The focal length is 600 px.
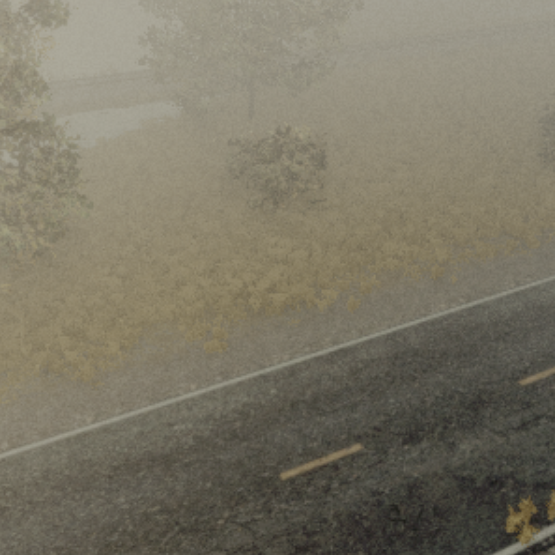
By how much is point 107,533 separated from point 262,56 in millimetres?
23986

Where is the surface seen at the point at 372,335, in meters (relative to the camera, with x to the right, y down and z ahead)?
(3.02, 1.77, 19.10)

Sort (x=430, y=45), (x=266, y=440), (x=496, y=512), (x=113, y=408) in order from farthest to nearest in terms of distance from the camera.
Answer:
(x=430, y=45) → (x=113, y=408) → (x=266, y=440) → (x=496, y=512)

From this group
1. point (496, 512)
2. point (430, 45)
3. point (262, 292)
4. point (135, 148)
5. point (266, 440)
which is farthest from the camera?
point (430, 45)

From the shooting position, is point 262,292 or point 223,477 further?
point 262,292

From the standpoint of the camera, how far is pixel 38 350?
19258 millimetres

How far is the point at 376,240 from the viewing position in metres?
23.4

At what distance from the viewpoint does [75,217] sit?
25.3 m

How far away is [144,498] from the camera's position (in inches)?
565

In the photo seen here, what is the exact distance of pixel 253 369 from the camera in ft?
59.5

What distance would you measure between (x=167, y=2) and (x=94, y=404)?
22.0 m

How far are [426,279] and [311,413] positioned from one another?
26.1ft

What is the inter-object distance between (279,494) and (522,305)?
1081cm

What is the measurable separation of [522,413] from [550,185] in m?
14.5

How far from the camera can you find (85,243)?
23.8 metres

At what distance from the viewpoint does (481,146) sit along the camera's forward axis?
103 ft

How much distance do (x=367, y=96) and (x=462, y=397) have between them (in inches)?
1040

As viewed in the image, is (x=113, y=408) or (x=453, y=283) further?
(x=453, y=283)

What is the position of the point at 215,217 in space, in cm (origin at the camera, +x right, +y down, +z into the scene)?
(-261, -261, 2517)

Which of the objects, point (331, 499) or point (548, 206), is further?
point (548, 206)

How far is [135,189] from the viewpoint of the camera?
92.5ft

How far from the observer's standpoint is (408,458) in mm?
15135
